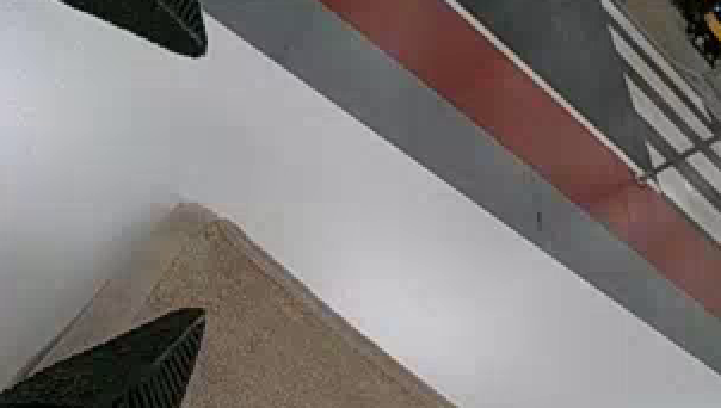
Operator: Which is the more distant of pixel x=254, y=306 and pixel x=555, y=15?
a. pixel x=254, y=306
b. pixel x=555, y=15
Robot: b.
Operator: Estimate how far from the lens pixel x=142, y=106 is.
a. 29.1 centimetres
b. 63.9 centimetres
Robot: a.
Operator: How far off is pixel x=204, y=110 from pixel x=497, y=65?
a. 261.6 centimetres
b. 507.6 centimetres
Robot: a.
